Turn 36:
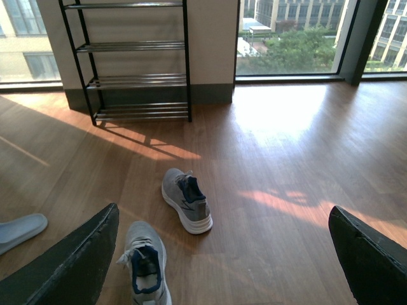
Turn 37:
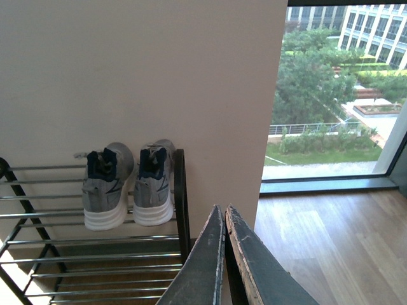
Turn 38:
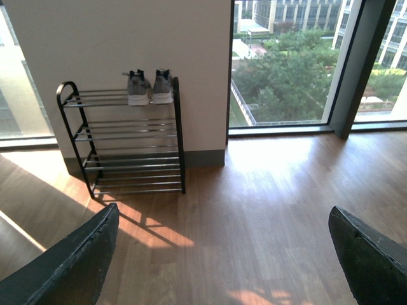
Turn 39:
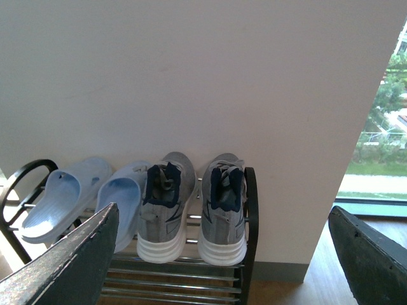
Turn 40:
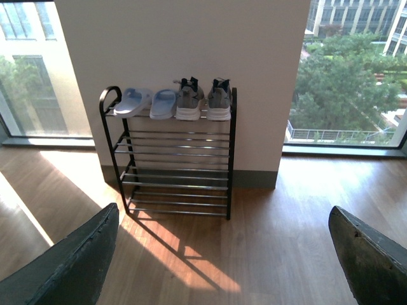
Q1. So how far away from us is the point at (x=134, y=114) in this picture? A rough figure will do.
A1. 37 inches

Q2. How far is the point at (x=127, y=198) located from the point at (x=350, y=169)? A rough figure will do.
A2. 49 inches

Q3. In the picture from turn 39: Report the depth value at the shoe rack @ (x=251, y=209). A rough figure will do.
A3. 17 inches

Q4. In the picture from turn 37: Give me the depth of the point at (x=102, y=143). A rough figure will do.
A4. 26 inches

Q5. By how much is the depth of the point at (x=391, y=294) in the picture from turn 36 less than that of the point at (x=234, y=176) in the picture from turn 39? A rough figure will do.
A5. 14 inches

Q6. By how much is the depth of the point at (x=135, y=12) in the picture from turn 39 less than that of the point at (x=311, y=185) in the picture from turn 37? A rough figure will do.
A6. 41 inches

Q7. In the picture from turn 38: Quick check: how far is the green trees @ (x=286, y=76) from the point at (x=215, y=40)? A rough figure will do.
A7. 28 inches

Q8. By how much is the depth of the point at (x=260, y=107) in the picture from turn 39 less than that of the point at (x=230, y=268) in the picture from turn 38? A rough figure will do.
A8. 14 inches

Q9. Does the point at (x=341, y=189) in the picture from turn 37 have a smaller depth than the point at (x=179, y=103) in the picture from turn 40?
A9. No

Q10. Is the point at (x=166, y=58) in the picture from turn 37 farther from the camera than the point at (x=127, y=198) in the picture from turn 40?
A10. No

